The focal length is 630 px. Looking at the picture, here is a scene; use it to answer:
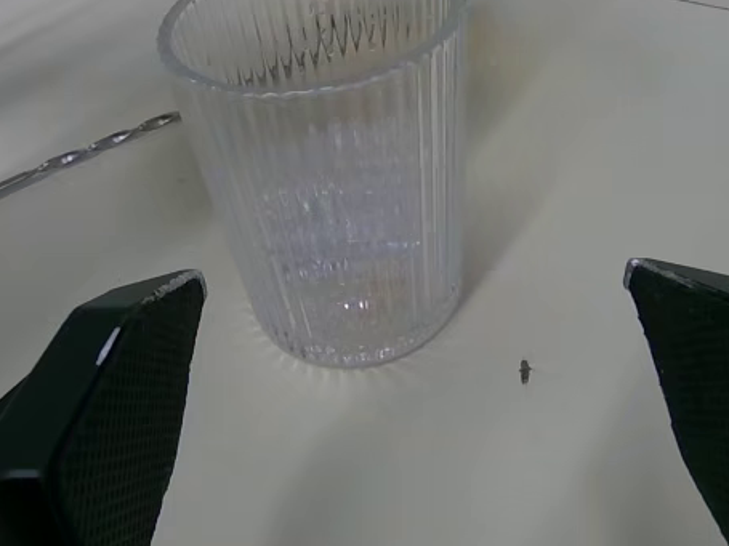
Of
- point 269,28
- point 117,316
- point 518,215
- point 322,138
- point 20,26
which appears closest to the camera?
point 117,316

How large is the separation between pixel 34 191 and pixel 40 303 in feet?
0.206

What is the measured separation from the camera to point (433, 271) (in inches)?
6.63

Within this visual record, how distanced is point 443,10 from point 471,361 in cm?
9.6

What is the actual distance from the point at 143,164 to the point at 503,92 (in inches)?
6.07

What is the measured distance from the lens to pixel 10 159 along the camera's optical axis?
0.267m

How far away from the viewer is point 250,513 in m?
0.160

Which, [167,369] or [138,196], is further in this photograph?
[138,196]

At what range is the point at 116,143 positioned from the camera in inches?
10.50

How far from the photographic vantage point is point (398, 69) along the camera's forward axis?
0.118 m

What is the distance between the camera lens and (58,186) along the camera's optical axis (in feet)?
0.827

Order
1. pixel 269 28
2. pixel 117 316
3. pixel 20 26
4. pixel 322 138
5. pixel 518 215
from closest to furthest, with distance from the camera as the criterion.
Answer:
pixel 117 316, pixel 322 138, pixel 269 28, pixel 518 215, pixel 20 26

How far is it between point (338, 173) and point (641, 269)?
0.205 feet

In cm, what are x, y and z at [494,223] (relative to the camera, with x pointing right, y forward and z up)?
(4.4, 21.6, 1.7)

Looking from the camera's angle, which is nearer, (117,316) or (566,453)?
(117,316)

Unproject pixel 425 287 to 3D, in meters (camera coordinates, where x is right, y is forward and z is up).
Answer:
(0.016, 0.170, -0.003)

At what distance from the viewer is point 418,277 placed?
166mm

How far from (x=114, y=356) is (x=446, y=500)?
0.110 meters

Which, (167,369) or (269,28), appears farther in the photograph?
(269,28)

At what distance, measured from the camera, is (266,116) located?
11.9cm

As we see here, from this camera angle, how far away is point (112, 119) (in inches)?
11.01

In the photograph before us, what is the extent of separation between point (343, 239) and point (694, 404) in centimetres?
8.2

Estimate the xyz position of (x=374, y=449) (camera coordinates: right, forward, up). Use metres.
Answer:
(0.002, 0.169, -0.046)
